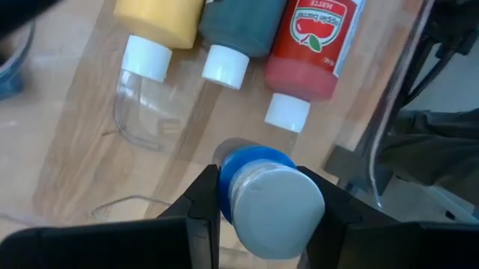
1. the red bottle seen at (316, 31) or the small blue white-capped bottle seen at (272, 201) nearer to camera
small blue white-capped bottle
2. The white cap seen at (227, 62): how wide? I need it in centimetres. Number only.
2.6
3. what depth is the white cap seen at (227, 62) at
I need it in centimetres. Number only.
15.2
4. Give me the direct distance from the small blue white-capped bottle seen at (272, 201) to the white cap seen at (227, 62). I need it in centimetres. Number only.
10.7
